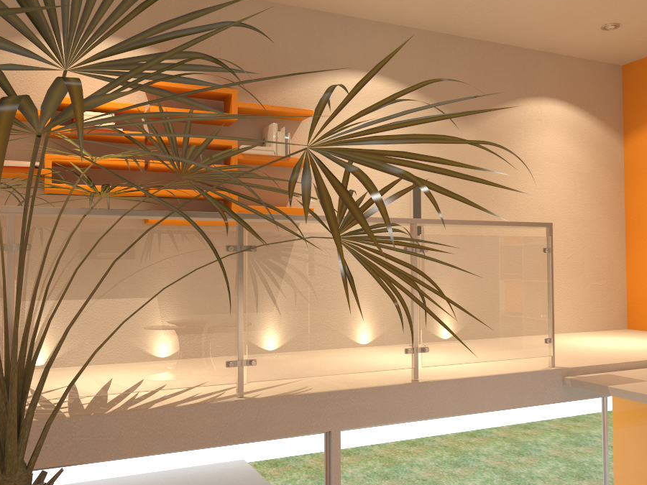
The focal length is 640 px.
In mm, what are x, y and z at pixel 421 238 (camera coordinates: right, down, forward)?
(546, -20, 3536)

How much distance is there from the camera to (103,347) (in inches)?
112

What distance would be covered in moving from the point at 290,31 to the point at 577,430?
3432mm

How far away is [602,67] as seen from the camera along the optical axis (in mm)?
6133

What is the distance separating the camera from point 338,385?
340 cm

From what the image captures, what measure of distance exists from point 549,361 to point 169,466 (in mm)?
2355

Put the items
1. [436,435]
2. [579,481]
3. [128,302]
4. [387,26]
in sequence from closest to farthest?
[128,302]
[436,435]
[579,481]
[387,26]

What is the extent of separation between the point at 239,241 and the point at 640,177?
455 cm

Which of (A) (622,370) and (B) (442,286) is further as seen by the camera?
(A) (622,370)

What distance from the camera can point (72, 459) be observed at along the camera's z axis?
8.99 feet

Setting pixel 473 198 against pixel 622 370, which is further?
pixel 473 198

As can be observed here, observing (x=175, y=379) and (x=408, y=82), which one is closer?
(x=175, y=379)

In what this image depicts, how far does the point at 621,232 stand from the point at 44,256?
5.46 m

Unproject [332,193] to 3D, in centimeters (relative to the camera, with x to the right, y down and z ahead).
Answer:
(7, -38, 490)

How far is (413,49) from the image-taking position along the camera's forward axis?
5249 millimetres

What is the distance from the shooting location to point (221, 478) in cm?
304

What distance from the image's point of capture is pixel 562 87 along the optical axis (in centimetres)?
591

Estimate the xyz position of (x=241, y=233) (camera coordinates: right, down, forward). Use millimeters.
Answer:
(-403, -46, 3134)

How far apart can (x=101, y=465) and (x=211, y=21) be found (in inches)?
122

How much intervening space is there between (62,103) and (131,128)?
0.49m

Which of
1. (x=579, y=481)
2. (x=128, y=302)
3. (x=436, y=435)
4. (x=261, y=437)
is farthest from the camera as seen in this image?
(x=579, y=481)

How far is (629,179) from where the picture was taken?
615 cm

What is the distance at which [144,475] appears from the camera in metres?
2.90
